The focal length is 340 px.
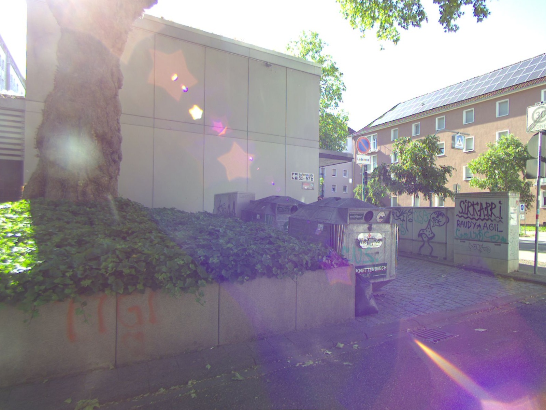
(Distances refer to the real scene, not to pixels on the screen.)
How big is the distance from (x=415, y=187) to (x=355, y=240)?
12503mm

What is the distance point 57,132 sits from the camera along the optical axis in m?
6.18

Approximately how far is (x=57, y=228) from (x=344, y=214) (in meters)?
3.94

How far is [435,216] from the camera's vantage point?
9446mm

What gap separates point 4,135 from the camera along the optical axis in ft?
35.5

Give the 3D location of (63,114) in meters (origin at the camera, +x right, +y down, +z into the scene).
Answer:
(-3.64, -1.52, 6.18)

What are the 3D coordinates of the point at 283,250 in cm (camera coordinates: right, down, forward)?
(14, 55, 426)

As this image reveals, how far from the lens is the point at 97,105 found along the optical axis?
252 inches

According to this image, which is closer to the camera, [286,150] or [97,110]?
[97,110]

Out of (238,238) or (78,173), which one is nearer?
(238,238)

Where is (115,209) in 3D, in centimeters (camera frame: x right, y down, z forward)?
(-277, 8, 618)

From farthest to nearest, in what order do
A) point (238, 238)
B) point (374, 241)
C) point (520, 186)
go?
point (520, 186) > point (374, 241) > point (238, 238)

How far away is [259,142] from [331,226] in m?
8.45

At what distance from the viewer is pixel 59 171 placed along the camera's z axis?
6143 mm

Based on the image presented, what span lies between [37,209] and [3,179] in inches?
269

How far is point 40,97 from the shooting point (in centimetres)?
635

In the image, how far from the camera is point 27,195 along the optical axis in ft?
20.5

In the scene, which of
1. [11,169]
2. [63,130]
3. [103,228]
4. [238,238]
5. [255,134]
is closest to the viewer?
[238,238]

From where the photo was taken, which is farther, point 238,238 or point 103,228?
point 103,228

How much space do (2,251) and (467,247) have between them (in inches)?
361

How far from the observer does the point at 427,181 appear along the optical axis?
16.1 m

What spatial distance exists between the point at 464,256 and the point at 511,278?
1.49 metres

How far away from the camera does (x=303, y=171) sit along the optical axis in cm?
1416
